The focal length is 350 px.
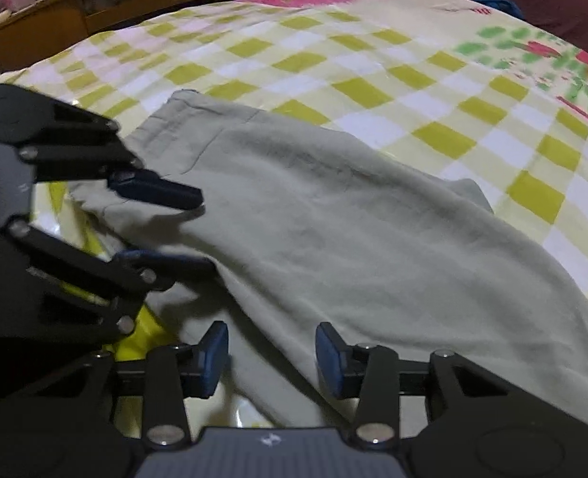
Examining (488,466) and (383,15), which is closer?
(488,466)

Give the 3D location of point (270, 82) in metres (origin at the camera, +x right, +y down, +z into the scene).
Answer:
(-0.026, -0.188, 0.399)

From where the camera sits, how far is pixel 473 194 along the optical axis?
236 millimetres

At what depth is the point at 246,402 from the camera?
0.17 metres

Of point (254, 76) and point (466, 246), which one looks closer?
point (466, 246)

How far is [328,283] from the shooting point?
0.657 feet

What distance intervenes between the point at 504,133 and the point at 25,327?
17.47 inches

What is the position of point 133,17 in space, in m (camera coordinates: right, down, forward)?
(-0.573, -0.822, 1.036)

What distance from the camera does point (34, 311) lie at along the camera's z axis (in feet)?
0.33

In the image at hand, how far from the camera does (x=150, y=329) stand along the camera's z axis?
19.8 cm

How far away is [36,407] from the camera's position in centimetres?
5.1

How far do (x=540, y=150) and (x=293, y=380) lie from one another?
0.37m

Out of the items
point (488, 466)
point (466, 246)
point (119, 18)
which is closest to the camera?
point (488, 466)

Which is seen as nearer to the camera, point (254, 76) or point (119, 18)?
point (254, 76)

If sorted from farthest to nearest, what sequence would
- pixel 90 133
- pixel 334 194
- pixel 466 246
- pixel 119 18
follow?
1. pixel 119 18
2. pixel 334 194
3. pixel 466 246
4. pixel 90 133

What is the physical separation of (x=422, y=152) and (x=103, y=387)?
0.32 meters

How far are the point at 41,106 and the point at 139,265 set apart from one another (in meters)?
0.10

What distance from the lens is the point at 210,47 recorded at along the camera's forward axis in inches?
19.86

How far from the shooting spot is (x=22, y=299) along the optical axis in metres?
0.10

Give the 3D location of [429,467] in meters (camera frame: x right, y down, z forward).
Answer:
(0.022, 0.036, 0.046)

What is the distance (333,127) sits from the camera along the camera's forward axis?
32.3 cm

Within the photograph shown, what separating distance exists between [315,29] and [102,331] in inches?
21.53

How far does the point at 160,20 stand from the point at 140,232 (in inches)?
30.61
